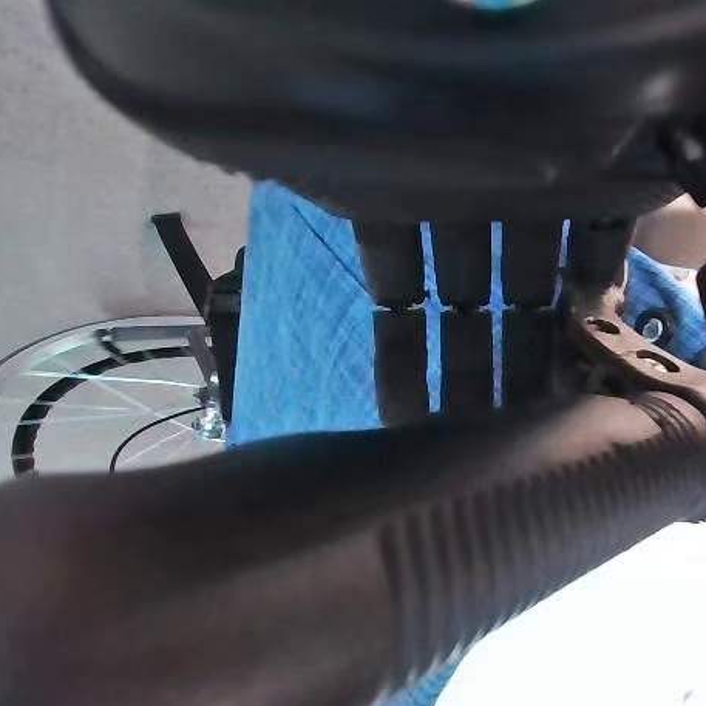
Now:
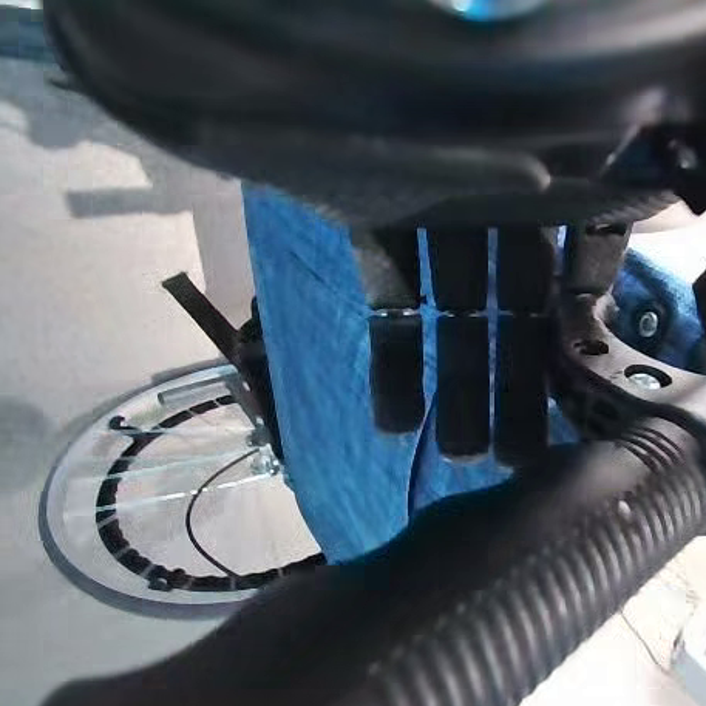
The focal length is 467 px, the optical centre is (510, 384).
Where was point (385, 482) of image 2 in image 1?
hidden
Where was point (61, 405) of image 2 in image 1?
[3, 327]
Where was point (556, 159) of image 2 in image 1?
on the gripper
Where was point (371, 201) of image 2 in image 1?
on the gripper
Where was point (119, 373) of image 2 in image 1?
[74, 306]
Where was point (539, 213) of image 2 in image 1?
on the gripper
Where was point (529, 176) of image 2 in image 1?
on the gripper
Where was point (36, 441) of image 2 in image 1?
out of view
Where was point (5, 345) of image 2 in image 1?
out of view
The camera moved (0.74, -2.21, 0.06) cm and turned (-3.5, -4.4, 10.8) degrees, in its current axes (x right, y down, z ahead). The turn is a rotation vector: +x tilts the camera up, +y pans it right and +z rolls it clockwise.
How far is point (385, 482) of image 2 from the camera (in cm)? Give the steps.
Same point in image 1: hidden, so can't triangulate
Estimated depth: about 27.0 cm
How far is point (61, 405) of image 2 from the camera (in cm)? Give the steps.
Same point in image 1: (3, 327)
Lens distortion: small
Corrected for the turn = (3, 327) rotated by (3.5, 4.4, -10.8) degrees = (70, 390)
Shift in y = 390 - 405 = -15 px
Pixels from centre = 390 - 384 = 6 px
Depth = (focal length * move down - pixels from centre * move ahead) / shift = (467 * (-2.21) - 6 * 0.06) / (-15) = (-1032.07 - 0.36) / (-15) = -1032.43 / (-15) = 68.8 cm
